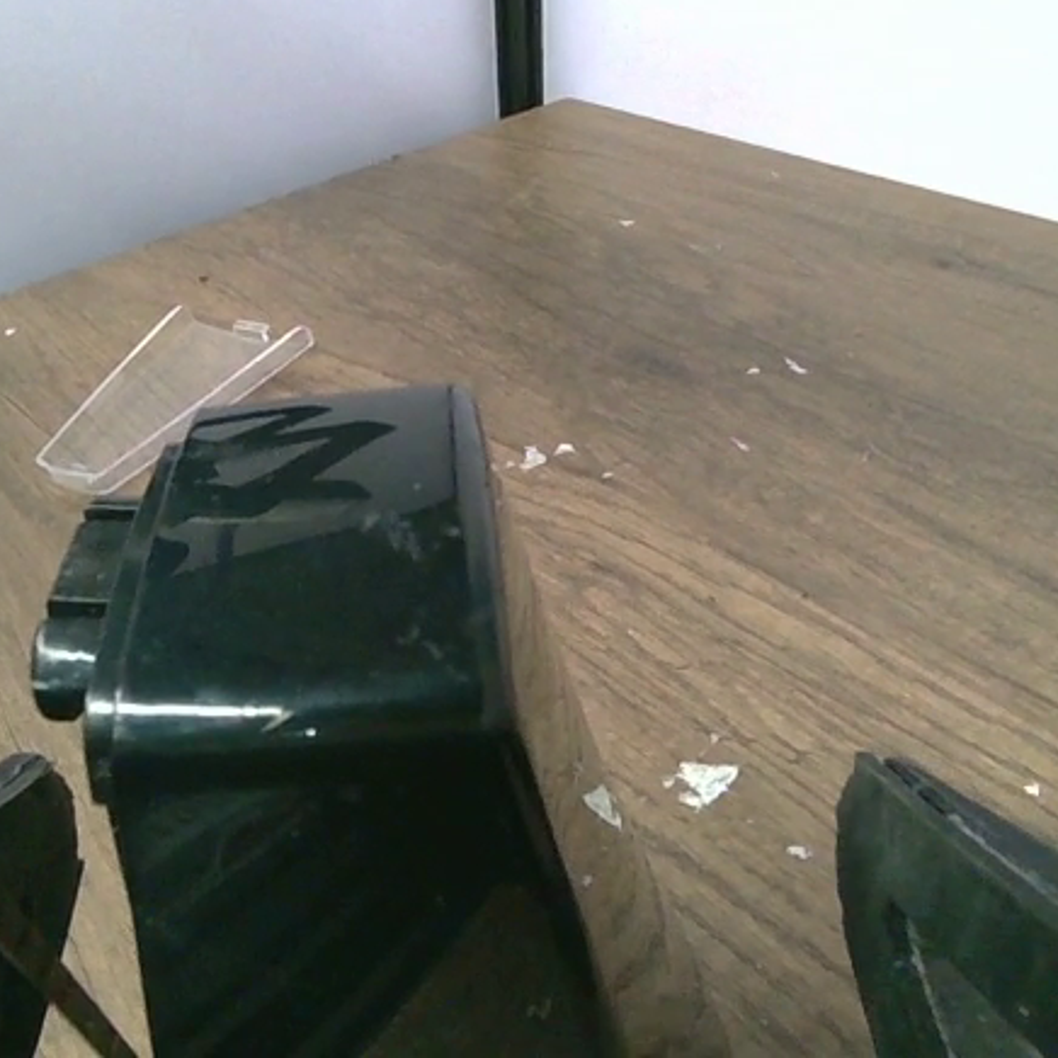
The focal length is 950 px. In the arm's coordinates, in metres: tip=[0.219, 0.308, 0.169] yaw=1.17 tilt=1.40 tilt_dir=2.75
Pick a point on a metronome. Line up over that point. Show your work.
Metronome: at (316, 622)
Going straight down, the gripper lands at: (457, 817)
Gap right in the picture ≈ -0.006 m
Gap up in the picture ≈ -0.013 m (measured parallel to the ground, though from here the point appears above the landing spot)
Picture right, in the arm's axes = (cos(yaw), sin(yaw)) = (cos(1.17), sin(1.17)) = (0.390, 0.921)
Picture up, in the arm's axes = (-sin(yaw), cos(yaw)) = (-0.921, 0.390)
Move = gap right · picture right + gap up · picture up = -0.006 · (0.390, 0.921) + (-0.013) · (-0.921, 0.390) = (0.010, -0.011) m
New position = tip + move = (0.219, 0.308) + (0.010, -0.011) = (0.229, 0.297) m
Distance to move = √(0.010² + (-0.011)²) = 0.015 m
Lined up before the move (within 0.02 m)? 0.015 < 0.02, so yes
